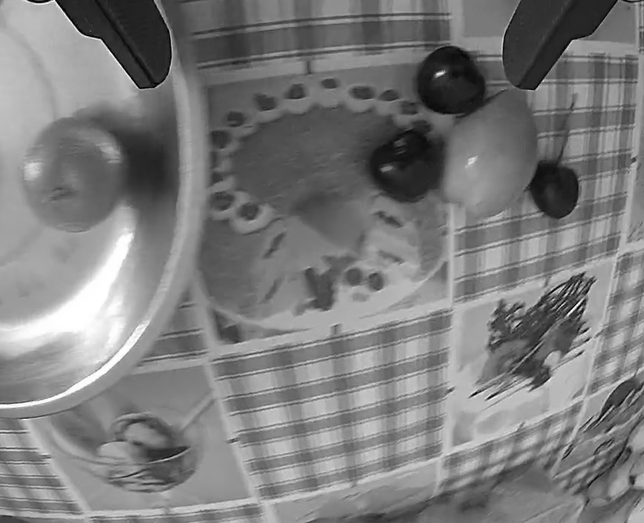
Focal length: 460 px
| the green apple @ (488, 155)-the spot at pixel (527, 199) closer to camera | The green apple @ (488, 155) |
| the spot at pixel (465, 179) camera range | 0.161 m |
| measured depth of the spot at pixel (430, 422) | 0.259 m |
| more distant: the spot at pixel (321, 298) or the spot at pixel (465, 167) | The spot at pixel (321, 298) |
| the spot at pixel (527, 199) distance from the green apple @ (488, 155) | 0.063 m |
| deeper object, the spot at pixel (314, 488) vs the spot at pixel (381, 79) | The spot at pixel (314, 488) |
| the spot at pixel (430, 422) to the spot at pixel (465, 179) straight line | 0.163 m |
